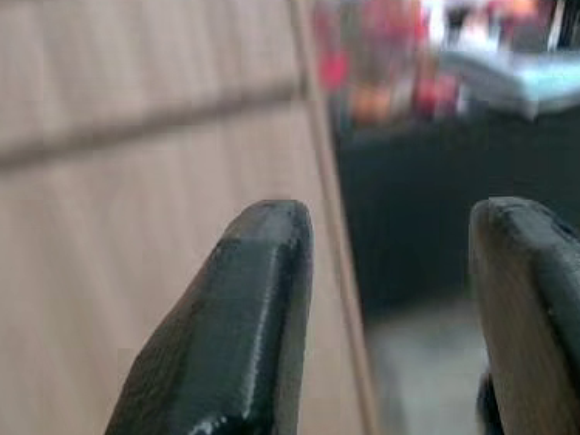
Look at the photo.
Q: Can you tell me whether the point at <113, 11> or the point at <457, 87> is closer to the camera?
(A) the point at <113, 11>
(B) the point at <457, 87>
A: A
Q: Given the point at <291, 225> and the point at <359, 23>, return the one closer to the camera.
(A) the point at <359, 23>
(B) the point at <291, 225>
A: B
Q: The point at <33, 65> vs the point at <319, 194>, which is nearer the lens?
(A) the point at <33, 65>
(B) the point at <319, 194>
A: A
Q: How far into the scene is the point at <78, 98>, counting from the camera?
(A) 25.5 in
(B) 13.8 in
A: A
Q: Give an estimate of the distance between the point at <113, 11> and the point at <291, 225>.
(A) 109.5 in
(B) 23.5 in
(C) 65.5 in
(D) 39.2 in
A: B
